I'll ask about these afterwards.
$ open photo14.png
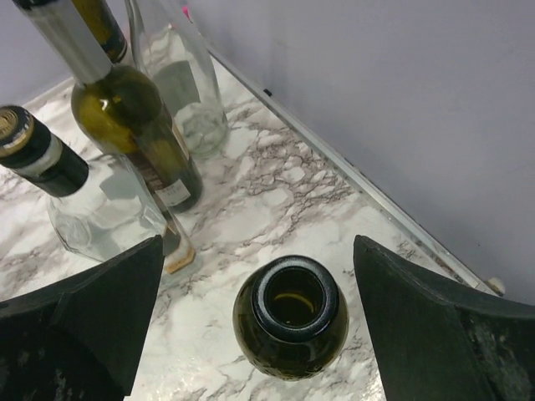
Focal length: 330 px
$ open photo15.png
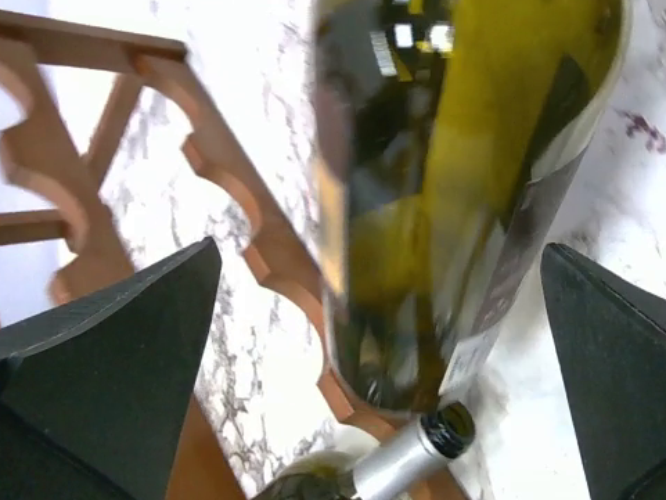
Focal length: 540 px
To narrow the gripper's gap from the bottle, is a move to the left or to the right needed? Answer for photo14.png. left
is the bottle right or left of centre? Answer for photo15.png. right
